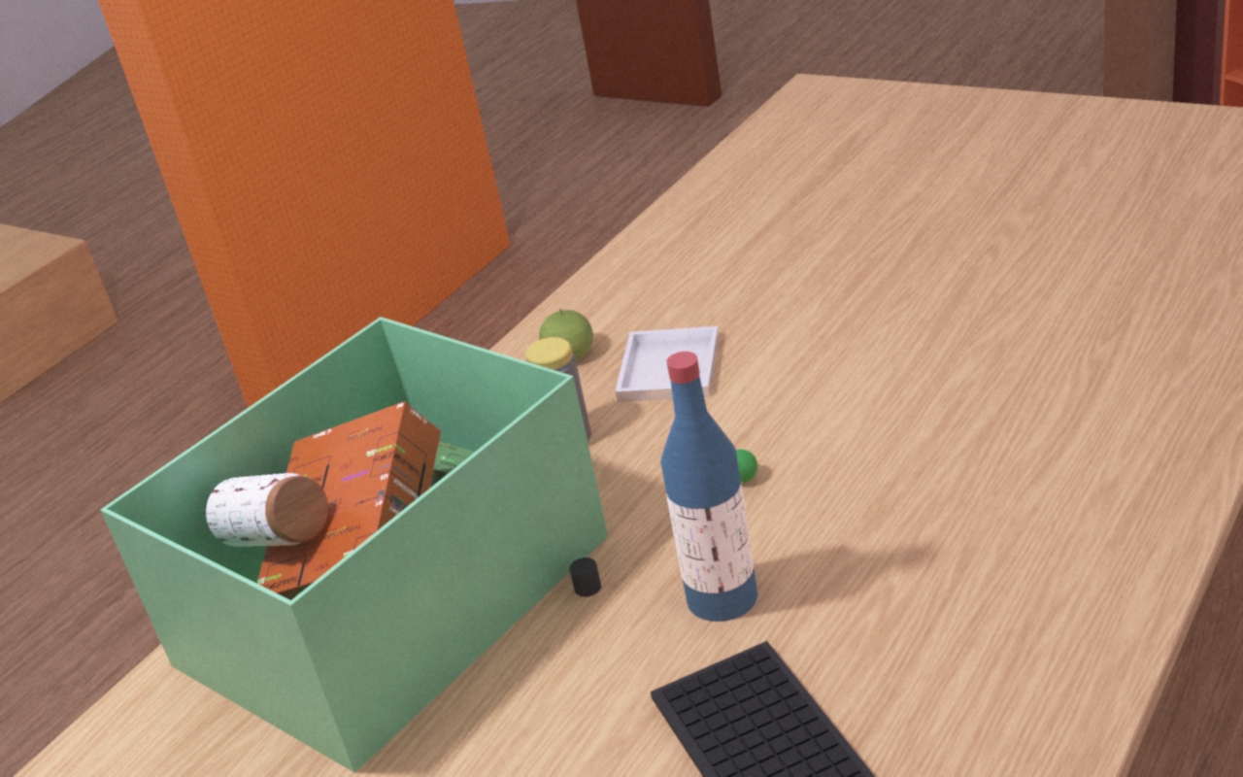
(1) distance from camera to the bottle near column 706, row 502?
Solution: Around 4.8 ft
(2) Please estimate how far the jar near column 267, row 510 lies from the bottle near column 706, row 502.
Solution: Around 1.4 ft
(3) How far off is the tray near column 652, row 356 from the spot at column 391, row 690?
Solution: Around 2.2 ft
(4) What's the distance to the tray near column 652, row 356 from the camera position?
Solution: Around 6.5 ft
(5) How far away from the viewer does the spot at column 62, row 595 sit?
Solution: Around 9.3 ft
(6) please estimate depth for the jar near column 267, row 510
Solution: Around 4.9 ft
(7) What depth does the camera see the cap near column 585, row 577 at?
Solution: Around 5.2 ft
